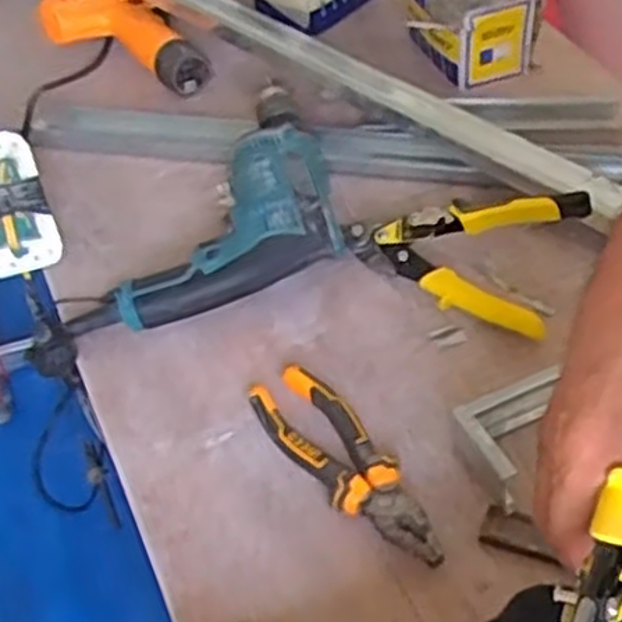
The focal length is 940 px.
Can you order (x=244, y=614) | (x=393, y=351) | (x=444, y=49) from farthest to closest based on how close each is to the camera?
(x=444, y=49) → (x=393, y=351) → (x=244, y=614)

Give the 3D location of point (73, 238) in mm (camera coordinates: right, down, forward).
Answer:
(-203, -61, 840)

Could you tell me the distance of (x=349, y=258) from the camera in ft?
2.570

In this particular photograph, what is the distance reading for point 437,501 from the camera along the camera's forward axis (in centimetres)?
61.4

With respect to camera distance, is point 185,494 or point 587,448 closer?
point 587,448

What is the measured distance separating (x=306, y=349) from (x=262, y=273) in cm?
7.1

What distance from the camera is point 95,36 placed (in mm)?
1040

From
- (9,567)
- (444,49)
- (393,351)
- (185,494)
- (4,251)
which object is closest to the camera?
(185,494)

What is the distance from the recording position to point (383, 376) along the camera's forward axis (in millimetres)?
697

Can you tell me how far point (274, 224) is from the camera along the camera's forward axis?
0.747 meters

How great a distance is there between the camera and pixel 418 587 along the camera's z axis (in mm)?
563

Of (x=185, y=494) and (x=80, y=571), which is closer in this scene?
(x=185, y=494)

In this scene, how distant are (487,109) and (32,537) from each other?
864mm

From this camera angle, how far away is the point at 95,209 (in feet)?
2.808

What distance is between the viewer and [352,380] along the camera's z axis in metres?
0.695

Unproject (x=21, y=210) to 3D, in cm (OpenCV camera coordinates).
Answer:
(-23.3, -8.0, 79.6)

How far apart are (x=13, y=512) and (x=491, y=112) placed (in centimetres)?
104.3

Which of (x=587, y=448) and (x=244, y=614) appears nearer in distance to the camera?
(x=587, y=448)

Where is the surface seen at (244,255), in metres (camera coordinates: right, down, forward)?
(-0.050, -0.042, 0.741)

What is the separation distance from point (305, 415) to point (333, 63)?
1.370ft

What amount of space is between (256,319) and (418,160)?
0.240m

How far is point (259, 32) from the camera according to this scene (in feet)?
3.184

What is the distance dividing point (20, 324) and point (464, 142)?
1.035 meters
